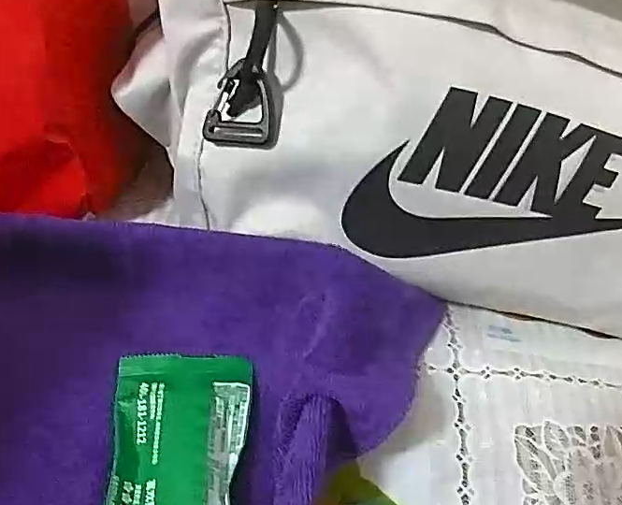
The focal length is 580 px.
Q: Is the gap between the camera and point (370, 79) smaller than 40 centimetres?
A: yes
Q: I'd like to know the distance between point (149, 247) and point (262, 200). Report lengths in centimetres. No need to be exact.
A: 5 centimetres
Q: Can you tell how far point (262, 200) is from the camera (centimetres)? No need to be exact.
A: 25 centimetres
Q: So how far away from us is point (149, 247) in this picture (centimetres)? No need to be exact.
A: 25 centimetres
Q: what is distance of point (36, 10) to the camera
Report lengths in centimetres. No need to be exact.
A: 22 centimetres
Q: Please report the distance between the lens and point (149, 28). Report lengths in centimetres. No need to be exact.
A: 30 centimetres
